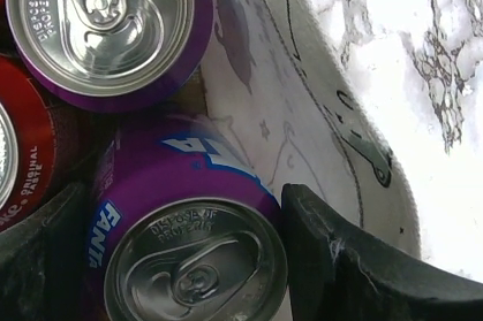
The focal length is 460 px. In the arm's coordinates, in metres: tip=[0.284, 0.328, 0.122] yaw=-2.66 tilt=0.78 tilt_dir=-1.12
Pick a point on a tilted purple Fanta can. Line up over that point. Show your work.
Tilted purple Fanta can: pixel (190, 277)
Going straight down, the gripper lands at: (189, 191)
Gap right in the picture: about -0.001 m
Gap up in the picture: about -0.017 m
Picture right, in the arm's axes = (cos(yaw), sin(yaw)) = (cos(-2.66), sin(-2.66)) = (-0.886, -0.463)
Picture up, in the arm's axes = (-sin(yaw), cos(yaw)) = (0.463, -0.886)
Move = gap right * picture right + gap up * picture up = -0.001 * (-0.886, -0.463) + (-0.017) * (0.463, -0.886) = (-0.007, 0.016) m
New position = tip + move = (0.284, 0.328) + (-0.007, 0.016) = (0.277, 0.344) m
Length of the move = sqrt((-0.007)^2 + 0.016^2) = 0.017 m
Lined up before the move (within 0.02 m)? 0.017 < 0.02, so yes
